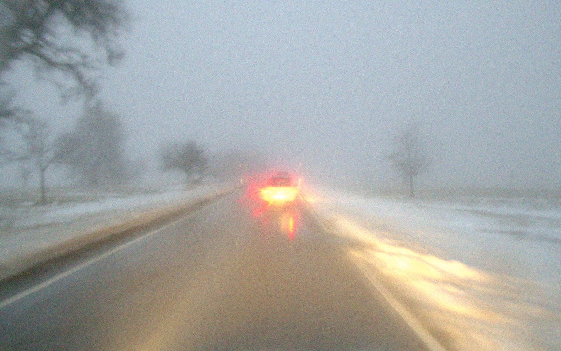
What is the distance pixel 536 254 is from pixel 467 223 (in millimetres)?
9431

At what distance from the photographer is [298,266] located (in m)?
8.24

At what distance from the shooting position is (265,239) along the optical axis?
1149 centimetres

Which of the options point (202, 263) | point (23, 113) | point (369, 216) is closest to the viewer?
point (202, 263)

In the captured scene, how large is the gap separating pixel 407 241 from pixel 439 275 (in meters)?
3.62

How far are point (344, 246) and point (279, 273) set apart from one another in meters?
3.24

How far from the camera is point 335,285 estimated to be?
701 cm

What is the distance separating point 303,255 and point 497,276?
3.41 meters

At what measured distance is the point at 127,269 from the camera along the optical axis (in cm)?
786

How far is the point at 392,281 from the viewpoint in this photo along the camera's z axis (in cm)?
724

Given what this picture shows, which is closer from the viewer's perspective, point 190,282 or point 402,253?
point 190,282

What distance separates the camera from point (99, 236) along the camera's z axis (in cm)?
1188

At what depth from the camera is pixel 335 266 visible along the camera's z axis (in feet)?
27.3

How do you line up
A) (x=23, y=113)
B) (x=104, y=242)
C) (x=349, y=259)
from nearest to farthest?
(x=349, y=259)
(x=104, y=242)
(x=23, y=113)

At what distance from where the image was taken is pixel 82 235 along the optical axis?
1131 centimetres

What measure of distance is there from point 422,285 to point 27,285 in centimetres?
547

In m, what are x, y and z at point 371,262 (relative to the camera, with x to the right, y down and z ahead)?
(1.60, 1.46, 8.68)

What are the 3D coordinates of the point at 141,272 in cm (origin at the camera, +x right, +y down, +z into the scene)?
(-216, 143, 771)

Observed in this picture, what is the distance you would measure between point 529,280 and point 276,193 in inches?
667

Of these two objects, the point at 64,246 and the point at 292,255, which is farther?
the point at 64,246

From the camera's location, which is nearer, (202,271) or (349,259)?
(202,271)

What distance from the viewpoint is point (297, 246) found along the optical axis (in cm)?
1056

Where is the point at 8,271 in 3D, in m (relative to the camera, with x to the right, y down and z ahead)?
(-4.25, 1.43, 7.83)
